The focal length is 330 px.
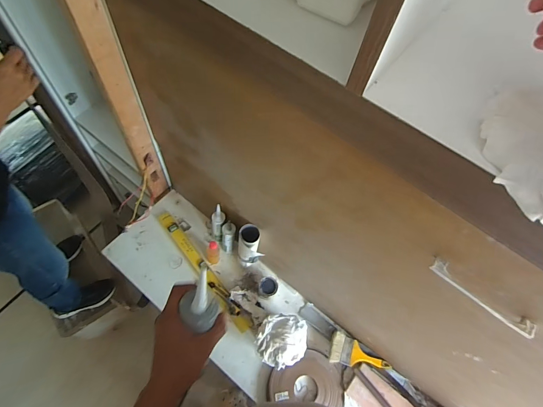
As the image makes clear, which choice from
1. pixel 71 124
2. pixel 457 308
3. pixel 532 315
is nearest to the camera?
pixel 532 315

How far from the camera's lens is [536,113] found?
373 millimetres

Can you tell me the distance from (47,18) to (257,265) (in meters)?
1.18

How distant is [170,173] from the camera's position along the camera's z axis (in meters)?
1.41

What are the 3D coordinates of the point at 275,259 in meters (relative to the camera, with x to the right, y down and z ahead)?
(0.013, 0.208, 1.230)

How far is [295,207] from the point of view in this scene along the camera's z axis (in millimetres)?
846

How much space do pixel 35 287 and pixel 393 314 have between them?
1149mm

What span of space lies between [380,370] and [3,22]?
1.75m

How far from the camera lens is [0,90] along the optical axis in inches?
24.33

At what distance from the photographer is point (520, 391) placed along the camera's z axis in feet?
2.52

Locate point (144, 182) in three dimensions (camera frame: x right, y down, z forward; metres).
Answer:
(-0.517, -0.083, 1.317)

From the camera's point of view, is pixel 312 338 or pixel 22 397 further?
pixel 22 397

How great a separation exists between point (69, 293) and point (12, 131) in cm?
83.5

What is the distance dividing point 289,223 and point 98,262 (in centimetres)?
125.5

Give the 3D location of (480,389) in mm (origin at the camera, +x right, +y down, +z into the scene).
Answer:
(556, 499, 912)

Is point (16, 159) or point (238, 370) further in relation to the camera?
point (16, 159)

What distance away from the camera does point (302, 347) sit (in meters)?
1.16

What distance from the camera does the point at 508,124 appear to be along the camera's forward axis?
36.1cm

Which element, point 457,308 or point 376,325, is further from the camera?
point 376,325

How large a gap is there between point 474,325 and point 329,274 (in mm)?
404

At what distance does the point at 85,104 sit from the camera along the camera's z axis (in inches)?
56.40

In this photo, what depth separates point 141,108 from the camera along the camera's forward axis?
41.70 inches

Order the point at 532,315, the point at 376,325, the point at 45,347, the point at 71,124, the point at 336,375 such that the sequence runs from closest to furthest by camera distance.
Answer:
the point at 532,315
the point at 376,325
the point at 336,375
the point at 71,124
the point at 45,347
